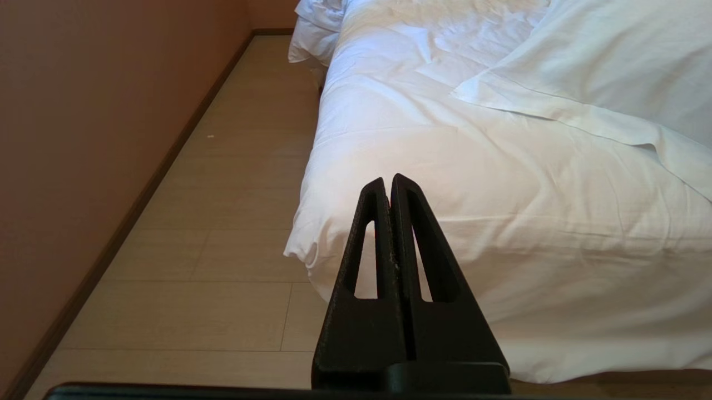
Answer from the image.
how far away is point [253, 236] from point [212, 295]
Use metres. 0.225 m.
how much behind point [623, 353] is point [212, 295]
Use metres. 0.499 m.
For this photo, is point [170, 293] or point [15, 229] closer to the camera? Point [15, 229].
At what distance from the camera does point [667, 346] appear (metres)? 0.493 m.
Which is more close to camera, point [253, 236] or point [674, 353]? Point [674, 353].
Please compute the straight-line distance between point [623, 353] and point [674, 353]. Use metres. 0.066 m.
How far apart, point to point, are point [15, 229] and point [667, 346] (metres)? 1.265 m.
